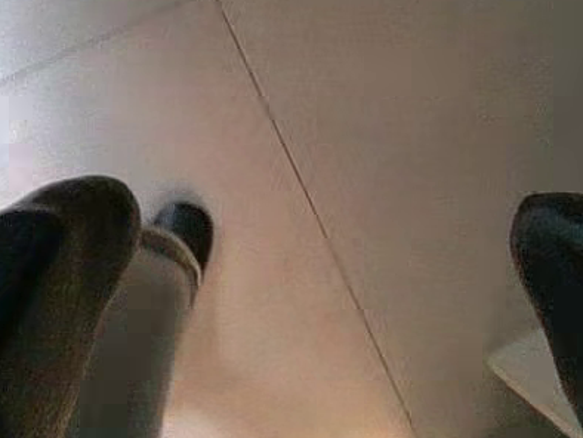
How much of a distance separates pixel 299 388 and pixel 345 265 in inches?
5.65

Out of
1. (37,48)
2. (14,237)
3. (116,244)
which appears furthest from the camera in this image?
(37,48)

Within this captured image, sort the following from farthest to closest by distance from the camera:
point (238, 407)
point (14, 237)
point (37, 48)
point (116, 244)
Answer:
1. point (238, 407)
2. point (37, 48)
3. point (116, 244)
4. point (14, 237)

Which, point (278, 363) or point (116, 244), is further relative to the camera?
point (278, 363)

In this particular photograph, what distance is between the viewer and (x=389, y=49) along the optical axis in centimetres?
62.1

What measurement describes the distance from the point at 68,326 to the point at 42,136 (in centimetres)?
57.8

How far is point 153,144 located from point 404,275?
0.999ft

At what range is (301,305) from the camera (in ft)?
2.144

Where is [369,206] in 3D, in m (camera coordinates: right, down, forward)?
(0.082, -0.015, 0.644)

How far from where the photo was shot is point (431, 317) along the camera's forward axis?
2.198 ft

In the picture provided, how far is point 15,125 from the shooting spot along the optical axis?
0.593m

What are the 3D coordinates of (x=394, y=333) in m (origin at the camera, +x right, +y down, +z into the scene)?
(0.111, 0.123, 0.668)

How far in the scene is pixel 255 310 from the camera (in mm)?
649

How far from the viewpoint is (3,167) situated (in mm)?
598

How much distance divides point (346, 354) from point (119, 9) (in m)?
0.439

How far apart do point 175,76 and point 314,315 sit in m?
0.295

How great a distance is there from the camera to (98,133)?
60.3 centimetres

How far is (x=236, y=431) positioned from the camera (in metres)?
0.669

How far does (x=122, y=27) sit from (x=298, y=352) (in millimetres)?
392

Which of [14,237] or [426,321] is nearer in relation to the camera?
[14,237]

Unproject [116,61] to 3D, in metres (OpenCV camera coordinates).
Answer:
(-0.181, -0.163, 0.593)

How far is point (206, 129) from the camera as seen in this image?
2.013ft

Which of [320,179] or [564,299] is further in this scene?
[320,179]
